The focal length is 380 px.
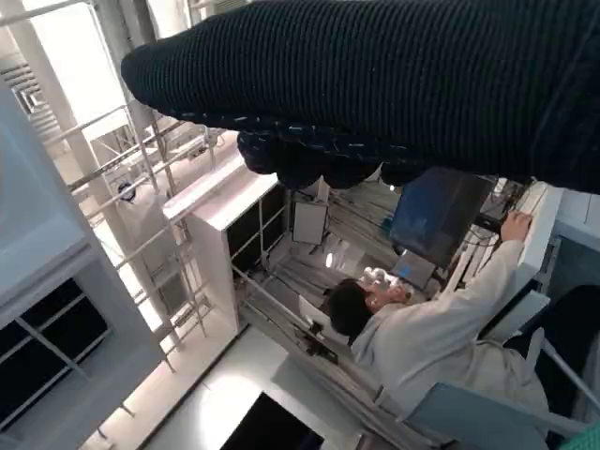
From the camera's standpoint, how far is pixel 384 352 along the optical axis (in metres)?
1.19

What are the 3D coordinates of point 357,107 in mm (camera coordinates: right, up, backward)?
(11, 21, -68)

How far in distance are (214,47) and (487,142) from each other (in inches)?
2.21

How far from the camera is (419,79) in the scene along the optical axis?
0.06 m

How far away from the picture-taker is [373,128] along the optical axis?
69 mm

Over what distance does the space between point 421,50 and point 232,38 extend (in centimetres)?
3.8

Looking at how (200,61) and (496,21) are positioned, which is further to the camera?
(200,61)

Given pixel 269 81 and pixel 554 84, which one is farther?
pixel 269 81

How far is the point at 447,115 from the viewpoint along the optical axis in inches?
2.44

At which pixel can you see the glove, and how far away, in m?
(394, 84), 0.064 m

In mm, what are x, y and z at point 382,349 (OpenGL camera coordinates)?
(265, -401, -1201)

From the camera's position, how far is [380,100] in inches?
2.59

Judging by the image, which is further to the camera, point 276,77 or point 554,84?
point 276,77

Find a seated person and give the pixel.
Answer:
(431,338)

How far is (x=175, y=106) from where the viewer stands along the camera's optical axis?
8.7 cm

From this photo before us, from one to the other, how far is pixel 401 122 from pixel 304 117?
0.063 feet

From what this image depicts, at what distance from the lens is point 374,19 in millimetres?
64

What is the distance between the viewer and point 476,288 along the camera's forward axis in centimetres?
104.4
